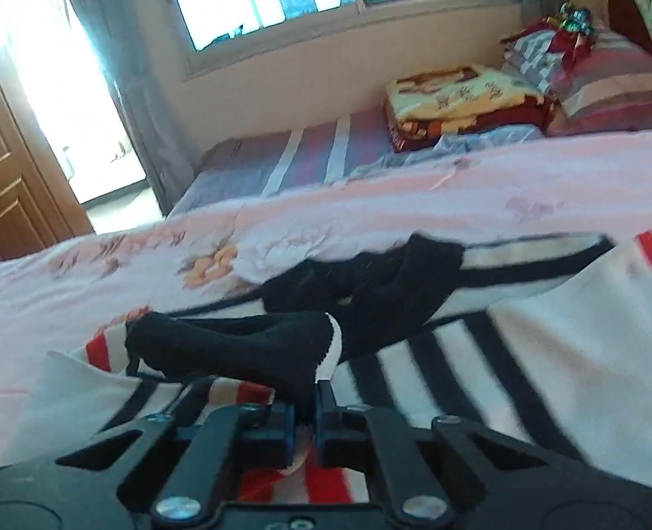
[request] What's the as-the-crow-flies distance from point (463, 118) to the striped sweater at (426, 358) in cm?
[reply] Somewhere around 106.1 cm.
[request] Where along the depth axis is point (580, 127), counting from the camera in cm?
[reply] 100.3 cm from the camera.
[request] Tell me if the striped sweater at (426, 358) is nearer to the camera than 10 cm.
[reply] no
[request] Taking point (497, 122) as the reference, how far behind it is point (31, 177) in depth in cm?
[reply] That's about 86.3 cm.
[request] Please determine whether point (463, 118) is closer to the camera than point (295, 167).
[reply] yes
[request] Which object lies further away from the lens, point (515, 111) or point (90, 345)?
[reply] It would be point (515, 111).
